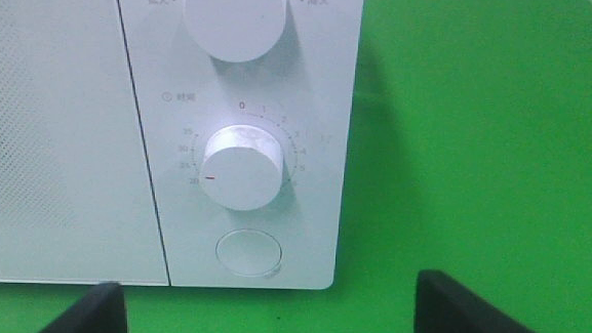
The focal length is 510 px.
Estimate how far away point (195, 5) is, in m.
0.181
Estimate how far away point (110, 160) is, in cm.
24.1
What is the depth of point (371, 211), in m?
0.374
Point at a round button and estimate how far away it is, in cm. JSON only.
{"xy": [248, 252], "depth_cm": 27.6}
